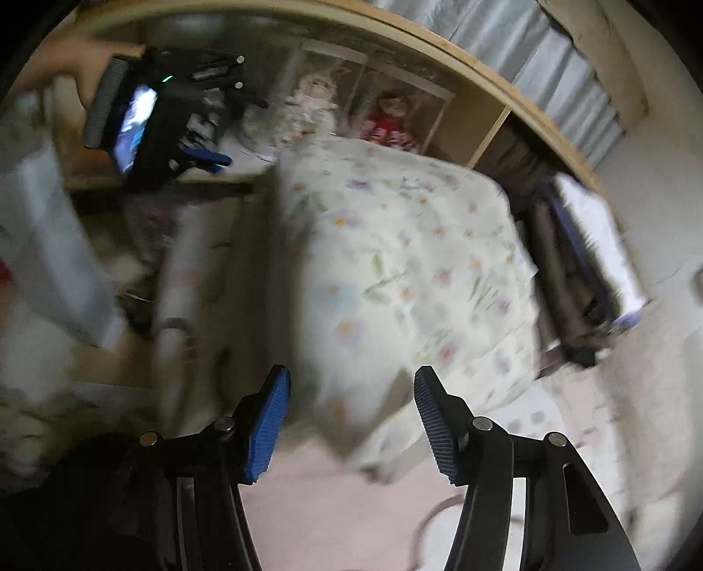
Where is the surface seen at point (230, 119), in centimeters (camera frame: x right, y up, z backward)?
(-20.9, 30.9, -35.0)

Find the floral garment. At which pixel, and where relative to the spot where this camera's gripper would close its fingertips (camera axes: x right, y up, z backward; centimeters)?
[409, 264], offset (3.6, 6.0, -4.5)

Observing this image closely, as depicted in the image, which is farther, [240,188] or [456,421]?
[240,188]

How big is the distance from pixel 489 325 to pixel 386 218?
113 mm

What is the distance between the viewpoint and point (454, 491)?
23.7cm

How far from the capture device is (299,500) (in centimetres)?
17.7

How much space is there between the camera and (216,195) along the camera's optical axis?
0.353 metres

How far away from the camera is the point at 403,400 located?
134 millimetres

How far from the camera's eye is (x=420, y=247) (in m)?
0.185

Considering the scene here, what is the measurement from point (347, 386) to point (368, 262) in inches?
2.73

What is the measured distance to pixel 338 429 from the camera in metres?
0.127

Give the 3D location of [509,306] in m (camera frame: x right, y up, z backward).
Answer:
(0.136, -0.005, -0.208)

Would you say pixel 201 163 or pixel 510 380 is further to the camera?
pixel 201 163

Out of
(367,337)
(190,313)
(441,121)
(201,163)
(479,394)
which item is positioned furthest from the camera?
(441,121)

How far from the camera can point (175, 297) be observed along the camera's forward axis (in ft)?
0.784

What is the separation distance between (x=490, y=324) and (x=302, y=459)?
190 mm

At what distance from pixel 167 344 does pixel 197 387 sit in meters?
0.056

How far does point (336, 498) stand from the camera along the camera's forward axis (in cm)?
19.0
